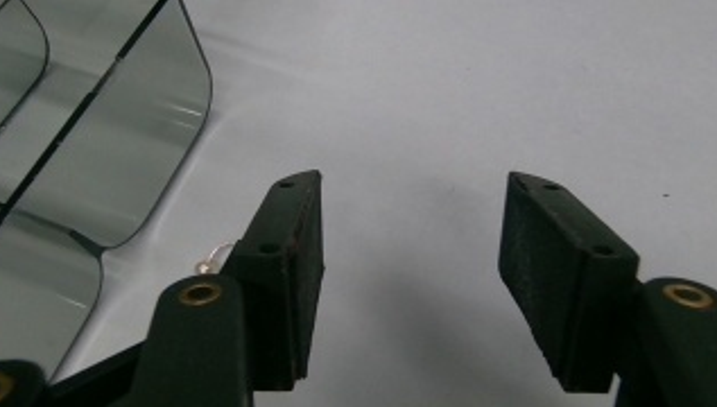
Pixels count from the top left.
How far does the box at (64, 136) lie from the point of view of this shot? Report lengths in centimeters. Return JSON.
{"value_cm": 10.1}
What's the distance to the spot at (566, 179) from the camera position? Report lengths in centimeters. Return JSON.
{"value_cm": 14.2}
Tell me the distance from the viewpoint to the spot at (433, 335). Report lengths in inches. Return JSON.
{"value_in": 4.9}
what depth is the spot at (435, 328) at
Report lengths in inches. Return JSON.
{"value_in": 4.9}
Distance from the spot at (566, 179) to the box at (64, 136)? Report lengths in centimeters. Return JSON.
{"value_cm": 12.8}
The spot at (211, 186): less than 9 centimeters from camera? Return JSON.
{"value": false}
